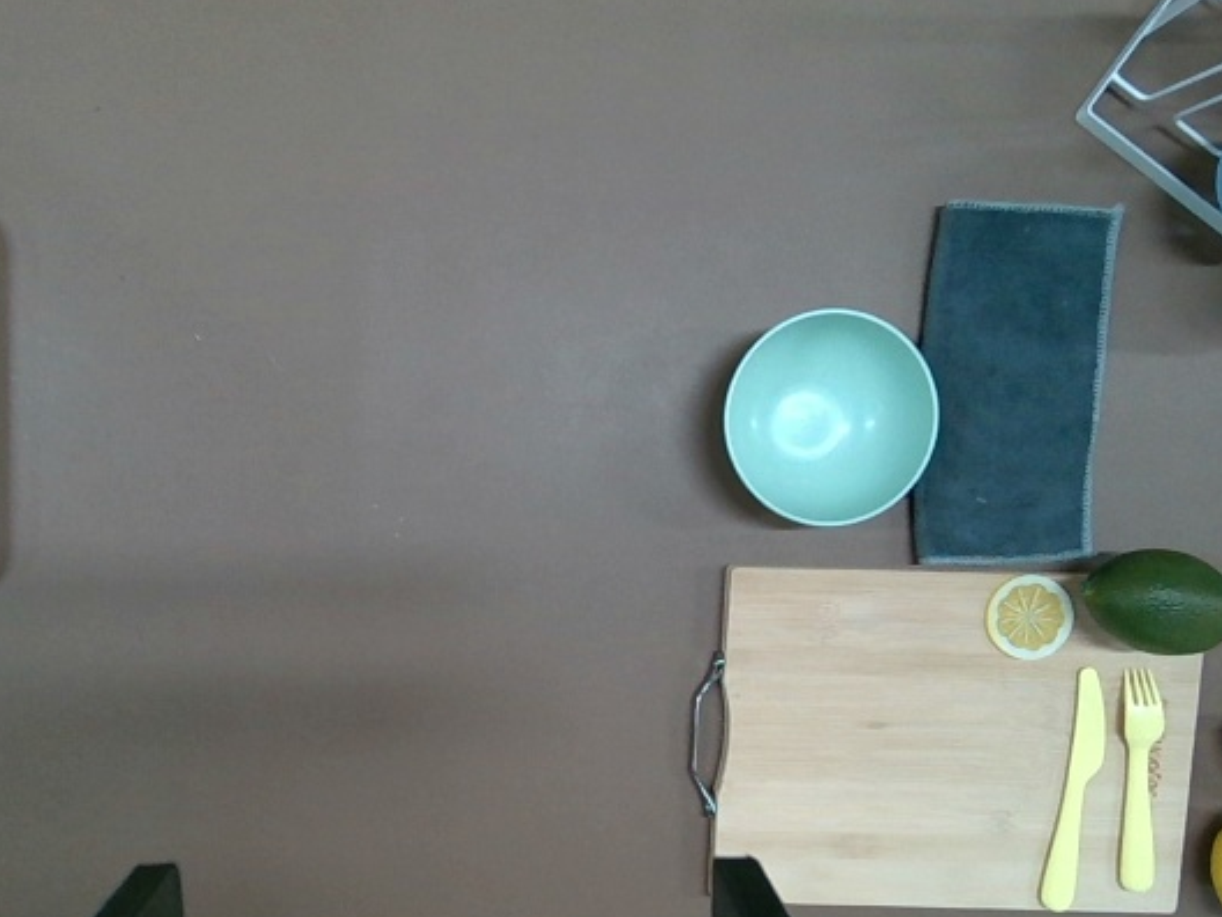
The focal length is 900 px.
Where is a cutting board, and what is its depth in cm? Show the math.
Position in the image: (892, 751)
Edges: (725, 729), (1190, 751)
Apparent span = √((1190 − 725)² + (751 − 729)²) = 466 px
Actual span ≈ 32.5 cm
Depth = focal length × actual span / apparent span = 900 × 32.5 / 466 = 62.8 cm
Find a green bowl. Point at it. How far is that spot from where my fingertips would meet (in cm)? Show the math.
Where the fingertips would meet: at (450, 874), depth ≈ 16.4 cm
Green bowl: at (832, 399), depth ≈ 58.7 cm
Ahead = object depth − fingertip depth = 58.7 − 16.4 = 42.3 cm
Right of the fingertips ≈ 22.3 cm
Down from the fingertips ≈ -15.7 cm
Total distance = √(ahead² + right² + down²) = √(42.3² + 22.3² + (-15.7)²) = 50.3 cm
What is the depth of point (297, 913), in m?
0.637
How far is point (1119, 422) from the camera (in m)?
0.602
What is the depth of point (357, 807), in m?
0.629
